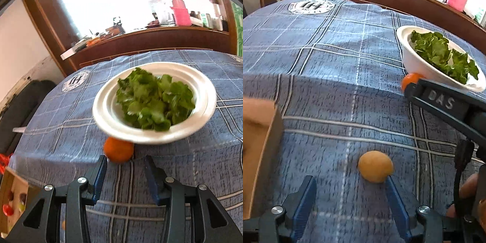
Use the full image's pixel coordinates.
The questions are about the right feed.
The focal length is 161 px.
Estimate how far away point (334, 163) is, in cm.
13.8
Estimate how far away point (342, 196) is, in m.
0.13
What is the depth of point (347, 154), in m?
0.14
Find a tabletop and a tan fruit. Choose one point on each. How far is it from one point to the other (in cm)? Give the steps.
Tabletop: pixel (332, 76), depth ≈ 18.0 cm
Tan fruit: pixel (376, 166), depth ≈ 12.6 cm
Gap across the image ≈ 10.4 cm
Depth gap = 18.0 − 12.6 = 5.4 cm
Total distance = √(gap across the image² + depth gap²) = √(10.4² + 5.4²) = 11.7 cm
